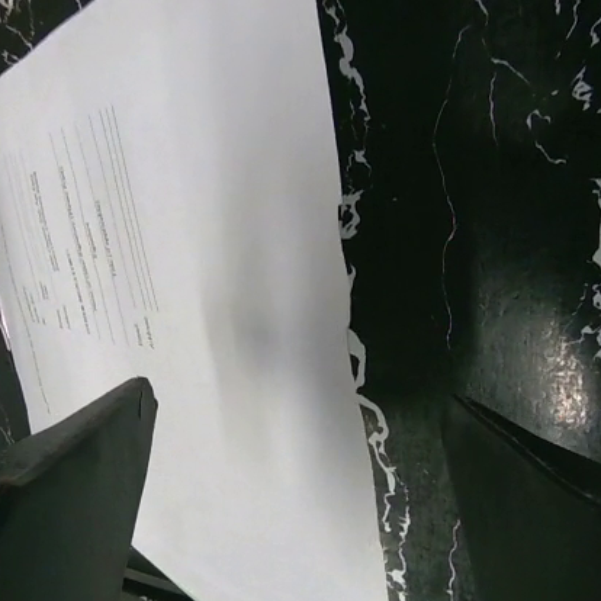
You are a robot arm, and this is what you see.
Taken left-right from the claw, the white paper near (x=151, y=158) is located 7 centimeters left.
To be level with the white paper, the gripper must still advance 17 centimeters.
